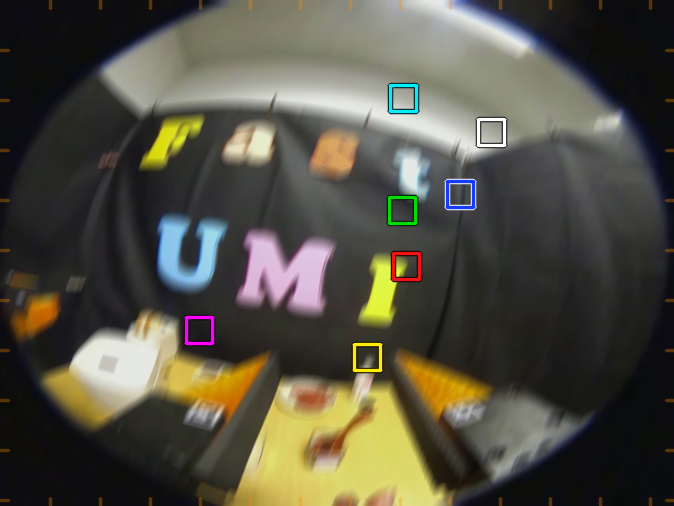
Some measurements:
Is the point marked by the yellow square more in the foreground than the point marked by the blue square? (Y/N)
Y
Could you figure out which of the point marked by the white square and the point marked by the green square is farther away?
the point marked by the white square
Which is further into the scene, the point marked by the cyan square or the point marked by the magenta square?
the point marked by the cyan square
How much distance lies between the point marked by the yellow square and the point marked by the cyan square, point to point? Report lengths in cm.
192.0 centimetres
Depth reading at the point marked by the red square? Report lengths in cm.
95.4 centimetres
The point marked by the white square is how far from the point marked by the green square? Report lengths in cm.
160.2 centimetres
